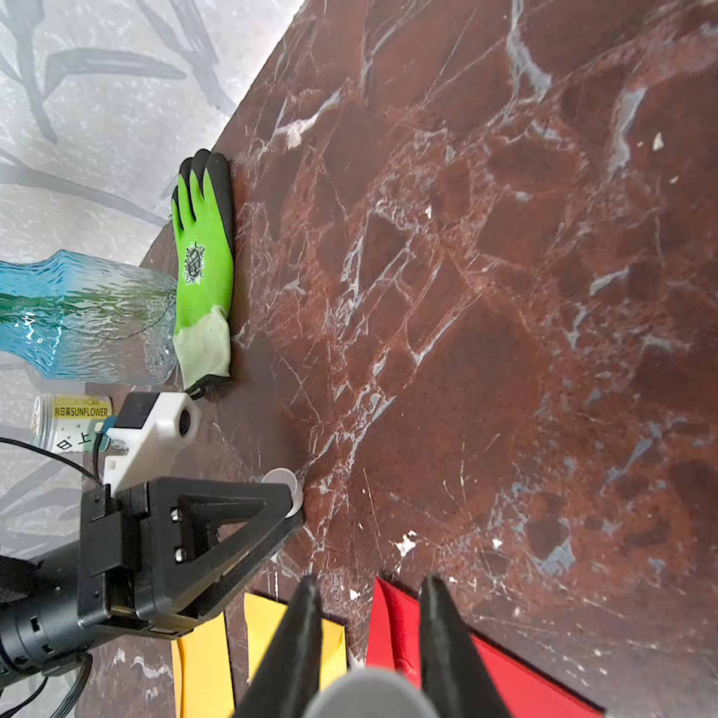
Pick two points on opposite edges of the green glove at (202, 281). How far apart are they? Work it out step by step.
True size ≈ 23.2 cm
Edge pixels: (201, 150), (204, 391)
Size in pixels = √((204 - 201)² + (391 - 150)²) = 241 px
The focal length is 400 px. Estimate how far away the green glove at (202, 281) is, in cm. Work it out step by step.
Distance = focal length × true size / size in pixels = 400 × 23.2 / 241 = 38.5 cm
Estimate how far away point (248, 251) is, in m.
0.362
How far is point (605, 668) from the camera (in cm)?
14.5
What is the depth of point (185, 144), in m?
0.476
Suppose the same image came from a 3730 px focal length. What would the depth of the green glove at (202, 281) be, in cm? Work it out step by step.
Distance = focal length × true size / size in pixels = 3730 × 23.2 / 241 = 359.1 cm
